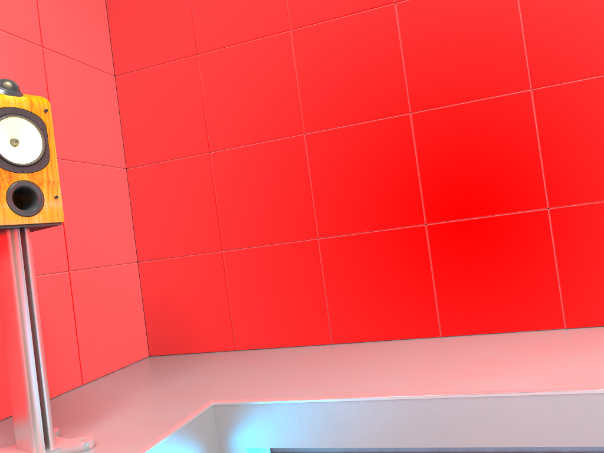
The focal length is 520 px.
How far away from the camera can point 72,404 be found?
1972mm

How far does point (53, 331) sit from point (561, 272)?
2106mm

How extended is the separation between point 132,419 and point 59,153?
126 cm

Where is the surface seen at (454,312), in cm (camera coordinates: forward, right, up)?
(228, 66, -37)

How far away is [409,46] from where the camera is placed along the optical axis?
91.4 inches

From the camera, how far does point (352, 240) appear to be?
7.91 ft

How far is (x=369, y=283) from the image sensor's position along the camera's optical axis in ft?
7.85

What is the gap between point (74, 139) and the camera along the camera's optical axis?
95.5 inches

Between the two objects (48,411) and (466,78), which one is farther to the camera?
(466,78)

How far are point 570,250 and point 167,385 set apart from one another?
171cm

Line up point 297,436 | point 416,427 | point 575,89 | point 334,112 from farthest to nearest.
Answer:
point 334,112, point 575,89, point 297,436, point 416,427

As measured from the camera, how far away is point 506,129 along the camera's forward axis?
2.20 m

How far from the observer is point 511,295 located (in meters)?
2.21

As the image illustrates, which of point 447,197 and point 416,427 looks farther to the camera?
point 447,197

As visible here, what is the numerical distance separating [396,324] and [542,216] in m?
0.77

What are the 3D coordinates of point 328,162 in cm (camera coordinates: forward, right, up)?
(244, 12, 30)

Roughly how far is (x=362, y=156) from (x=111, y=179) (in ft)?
4.17

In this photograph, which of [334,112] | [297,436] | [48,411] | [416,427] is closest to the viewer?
[48,411]

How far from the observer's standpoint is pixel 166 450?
1.47m

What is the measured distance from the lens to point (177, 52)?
267cm

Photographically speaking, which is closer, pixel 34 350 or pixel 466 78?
pixel 34 350

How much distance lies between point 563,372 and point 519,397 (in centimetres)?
23

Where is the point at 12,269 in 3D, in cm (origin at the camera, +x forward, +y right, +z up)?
(144, -80, -12)
